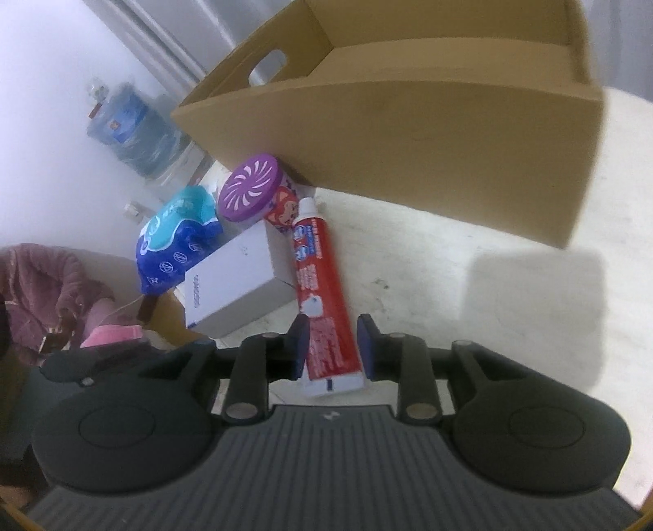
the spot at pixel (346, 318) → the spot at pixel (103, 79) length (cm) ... 141
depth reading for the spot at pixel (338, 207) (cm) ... 26
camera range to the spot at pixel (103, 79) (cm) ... 84
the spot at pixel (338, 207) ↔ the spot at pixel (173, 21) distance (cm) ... 69
